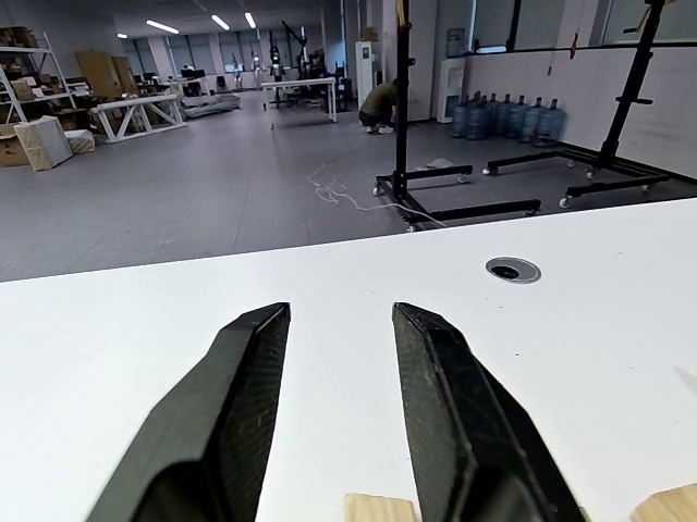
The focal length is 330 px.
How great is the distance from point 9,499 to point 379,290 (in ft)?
1.098

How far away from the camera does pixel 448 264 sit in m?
0.409

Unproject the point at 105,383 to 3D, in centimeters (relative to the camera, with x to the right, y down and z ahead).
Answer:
(-21.0, 8.5, 28.6)

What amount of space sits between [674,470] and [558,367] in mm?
90

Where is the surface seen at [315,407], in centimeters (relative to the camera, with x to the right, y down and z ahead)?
(-2.5, 9.4, 25.3)

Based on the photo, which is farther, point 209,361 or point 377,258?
point 377,258

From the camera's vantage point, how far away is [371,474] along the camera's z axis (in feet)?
0.688

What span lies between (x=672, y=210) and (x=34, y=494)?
79.3 cm

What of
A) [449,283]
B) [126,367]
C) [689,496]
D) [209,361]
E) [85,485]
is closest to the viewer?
[209,361]

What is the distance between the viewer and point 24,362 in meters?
0.312

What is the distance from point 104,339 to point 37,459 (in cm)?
12.7

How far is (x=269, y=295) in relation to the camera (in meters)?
0.378

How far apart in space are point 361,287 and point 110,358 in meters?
0.256

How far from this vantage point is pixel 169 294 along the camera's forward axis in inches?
15.46

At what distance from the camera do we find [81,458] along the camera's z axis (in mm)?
230

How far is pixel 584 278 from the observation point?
0.368m

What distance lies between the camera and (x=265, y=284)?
0.398 meters

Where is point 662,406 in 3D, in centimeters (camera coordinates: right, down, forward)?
(22.6, 8.7, 23.5)

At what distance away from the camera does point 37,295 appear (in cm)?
40.8

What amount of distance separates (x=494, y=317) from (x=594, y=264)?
168 mm

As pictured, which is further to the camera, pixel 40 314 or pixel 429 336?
pixel 40 314

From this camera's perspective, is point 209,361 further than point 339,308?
No

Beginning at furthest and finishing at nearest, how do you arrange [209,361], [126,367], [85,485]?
[126,367] → [85,485] → [209,361]
